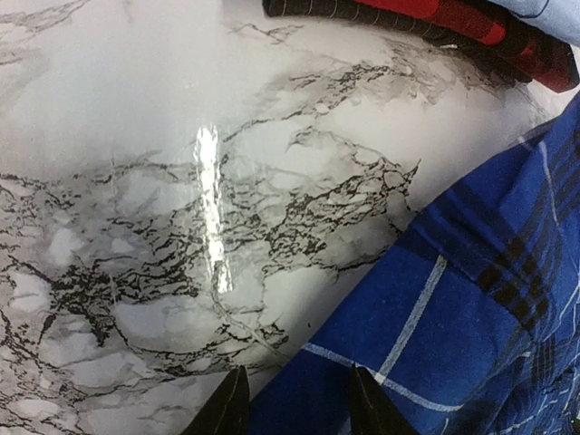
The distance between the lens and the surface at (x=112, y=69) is 9.4 cm.
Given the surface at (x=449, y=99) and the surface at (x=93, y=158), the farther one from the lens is the surface at (x=449, y=99).
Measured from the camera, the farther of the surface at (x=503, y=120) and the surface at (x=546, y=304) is the surface at (x=503, y=120).
